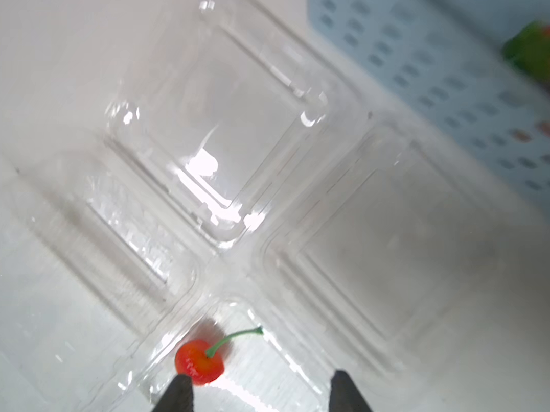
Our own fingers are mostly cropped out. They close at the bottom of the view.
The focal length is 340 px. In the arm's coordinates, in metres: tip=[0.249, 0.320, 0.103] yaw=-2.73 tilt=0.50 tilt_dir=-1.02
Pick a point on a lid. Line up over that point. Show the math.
Lid: at (20, 300)
Spot straight below the gripper: (265, 304)
Gap right in the image ≈ -0.148 m
Gap up in the image ≈ -0.002 m
Image right, in the arm's axes = (cos(yaw), sin(yaw)) = (cos(-2.73), sin(-2.73)) = (-0.916, -0.400)
Image up, in the arm's axes = (-sin(yaw), cos(yaw)) = (0.400, -0.916)
Move = gap right × image right + gap up × image up = -0.148 × (-0.916, -0.400) + (-0.002) × (0.400, -0.916) = (0.135, 0.061) m
Goal = tip + move = (0.249, 0.320) + (0.135, 0.061) = (0.384, 0.381) m
Distance to move = √(0.135² + 0.061²) = 0.148 m
Lined up before the move (within 0.02 m)? 0.148 ≥ 0.02, so no
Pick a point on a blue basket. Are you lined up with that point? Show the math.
Blue basket: at (382, 16)
Spot straight below the gripper: (265, 304)
Gap right in the image ≈ 0.046 m
Gap up in the image ≈ 0.118 m
Image right, in the arm's axes = (cos(yaw), sin(yaw)) = (cos(-2.73), sin(-2.73)) = (-0.916, -0.400)
Image up, in the arm's axes = (-sin(yaw), cos(yaw)) = (0.400, -0.916)
Move = gap right × image right + gap up × image up = 0.046 × (-0.916, -0.400) + 0.118 × (0.400, -0.916) = (0.005, -0.126) m
Goal = tip + move = (0.249, 0.320) + (0.005, -0.126) = (0.254, 0.194) m
Distance to move = √(0.005² + (-0.126)²) = 0.126 m
Lined up (within 0.02 m)? 0.126 ≥ 0.02, so no
